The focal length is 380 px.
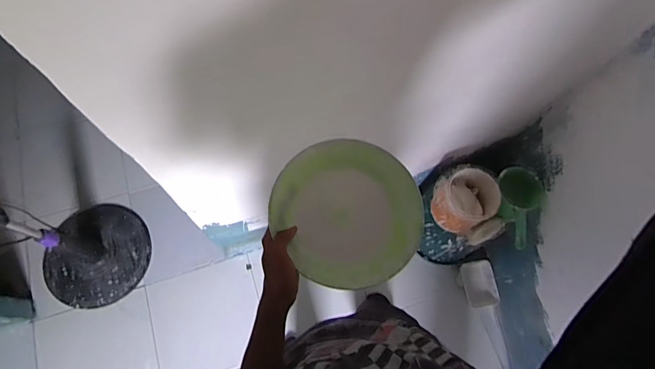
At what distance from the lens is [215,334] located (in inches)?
59.02

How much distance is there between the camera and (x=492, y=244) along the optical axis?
1.553m

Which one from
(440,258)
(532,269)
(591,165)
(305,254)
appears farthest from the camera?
(440,258)

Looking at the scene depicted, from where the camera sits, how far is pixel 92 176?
5.273 ft

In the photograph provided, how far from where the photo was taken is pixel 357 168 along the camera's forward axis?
570mm

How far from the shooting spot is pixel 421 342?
1.311 ft

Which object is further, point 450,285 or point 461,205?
point 450,285

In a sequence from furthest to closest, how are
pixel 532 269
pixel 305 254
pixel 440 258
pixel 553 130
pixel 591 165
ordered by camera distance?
1. pixel 440 258
2. pixel 532 269
3. pixel 553 130
4. pixel 591 165
5. pixel 305 254

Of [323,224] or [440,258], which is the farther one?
[440,258]

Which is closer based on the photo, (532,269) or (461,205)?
(461,205)

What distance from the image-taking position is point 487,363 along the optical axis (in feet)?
4.916

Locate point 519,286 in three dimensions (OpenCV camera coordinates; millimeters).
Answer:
(707, 376, 1405)

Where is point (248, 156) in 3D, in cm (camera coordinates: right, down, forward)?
(-17.1, -6.0, 82.0)

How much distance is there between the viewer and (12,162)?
1633 millimetres

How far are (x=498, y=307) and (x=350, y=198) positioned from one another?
1.307 meters

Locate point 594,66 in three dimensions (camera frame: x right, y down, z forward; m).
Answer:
(0.642, -0.283, 0.917)

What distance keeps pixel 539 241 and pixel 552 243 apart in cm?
3.9

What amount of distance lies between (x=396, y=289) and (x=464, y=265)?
30.5 centimetres

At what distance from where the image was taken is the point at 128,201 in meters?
1.643

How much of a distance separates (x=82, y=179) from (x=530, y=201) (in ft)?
5.649

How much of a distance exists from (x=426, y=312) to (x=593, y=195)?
0.762 metres

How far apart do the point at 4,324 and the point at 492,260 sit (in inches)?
72.51

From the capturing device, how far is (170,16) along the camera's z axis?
0.561 m
